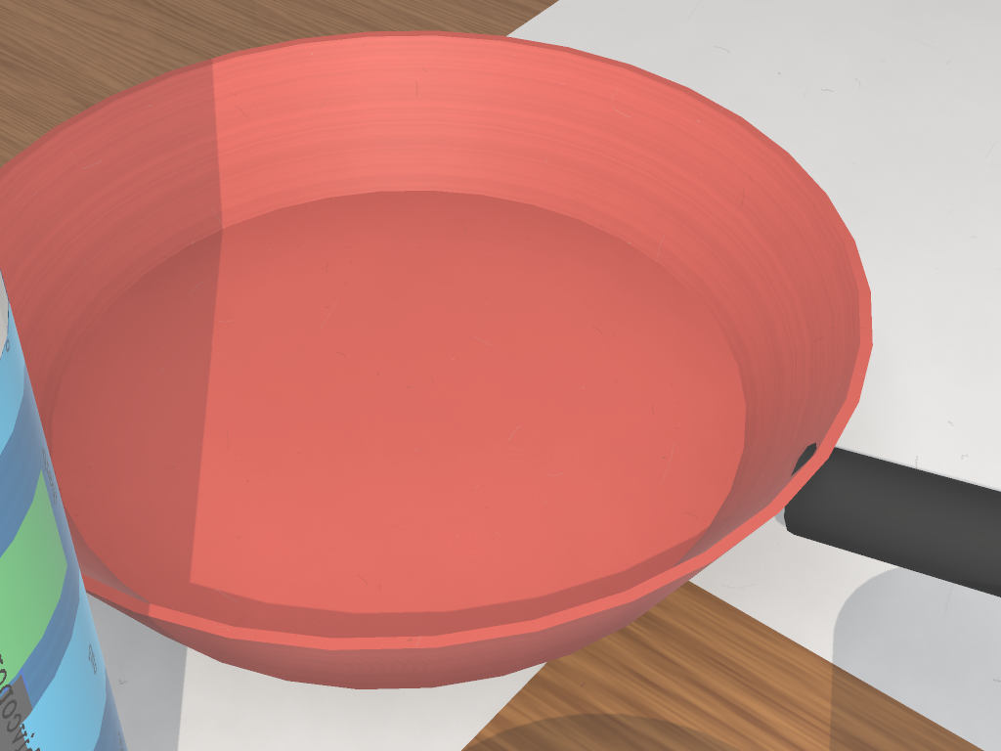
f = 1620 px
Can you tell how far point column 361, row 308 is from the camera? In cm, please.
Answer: 46.4 centimeters
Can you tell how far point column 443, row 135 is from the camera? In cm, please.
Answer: 50.3 centimeters
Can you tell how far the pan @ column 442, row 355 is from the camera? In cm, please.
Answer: 44.9 centimeters
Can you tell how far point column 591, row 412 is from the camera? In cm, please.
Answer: 43.3 centimeters
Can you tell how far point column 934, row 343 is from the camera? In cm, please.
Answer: 46.0 centimeters
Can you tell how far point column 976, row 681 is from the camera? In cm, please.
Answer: 37.3 centimeters
